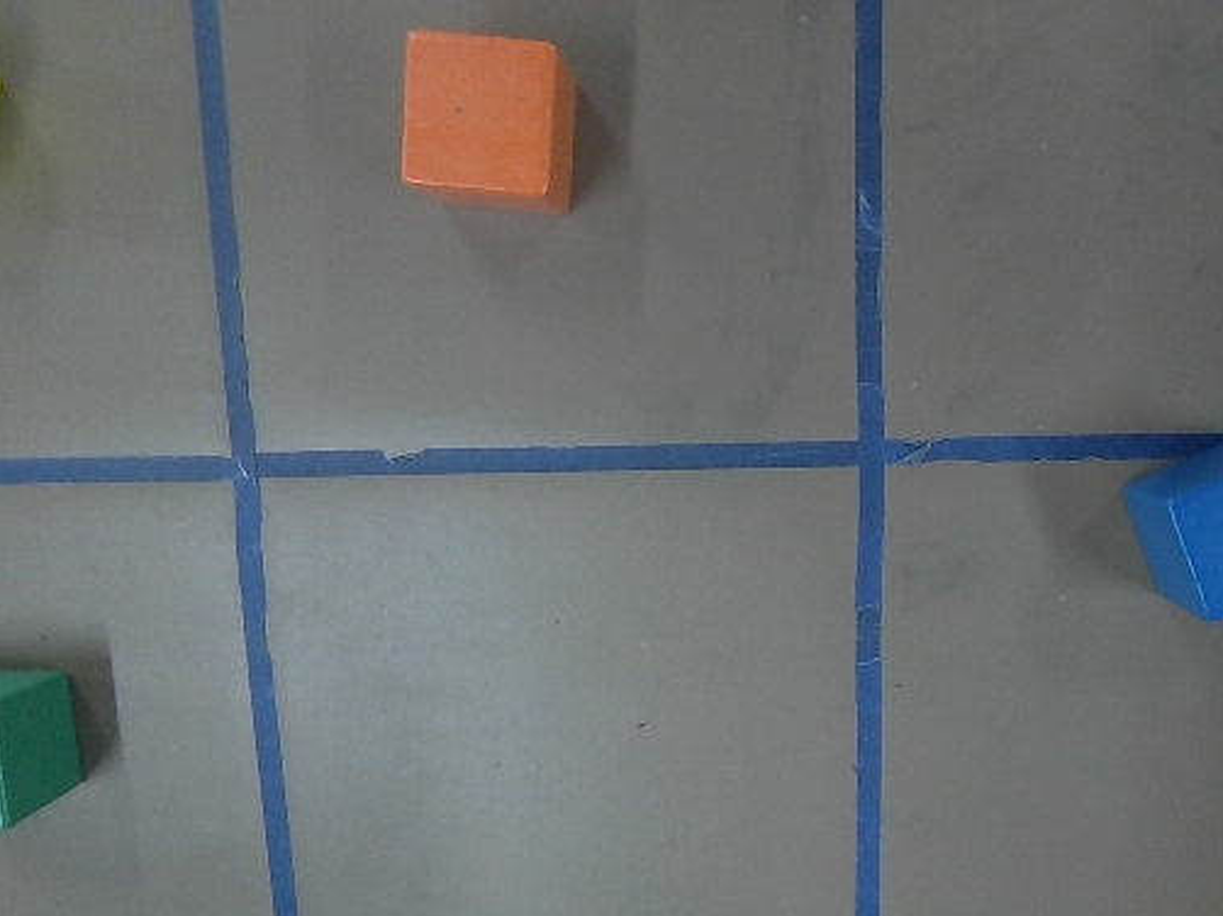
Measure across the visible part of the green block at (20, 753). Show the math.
Actual size ≈ 5.8 cm
Opposite edges: (20, 671), (20, 819)
Size in the image = 819 - 671 = 148 px
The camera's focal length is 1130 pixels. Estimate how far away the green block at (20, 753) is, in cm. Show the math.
Distance from the camera = focal length * actual size / size in the image = 1130 * 5.8 / 148 = 44.3 cm
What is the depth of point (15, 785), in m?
0.422
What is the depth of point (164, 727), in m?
0.460
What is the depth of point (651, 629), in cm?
45.3
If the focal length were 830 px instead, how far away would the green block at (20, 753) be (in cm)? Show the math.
Distance from the camera = focal length * actual size / size in the image = 830 * 5.8 / 148 = 32.5 cm
